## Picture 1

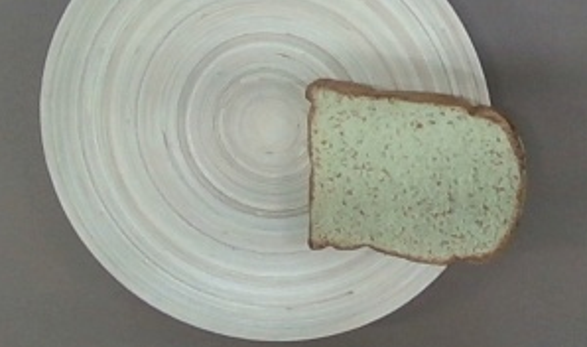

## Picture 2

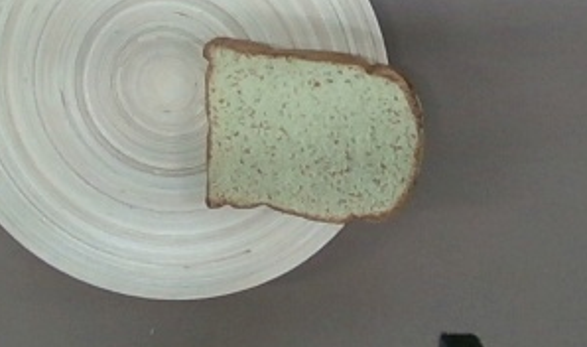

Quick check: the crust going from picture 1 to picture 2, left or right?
left

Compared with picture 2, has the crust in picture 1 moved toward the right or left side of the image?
right

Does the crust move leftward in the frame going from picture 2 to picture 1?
no

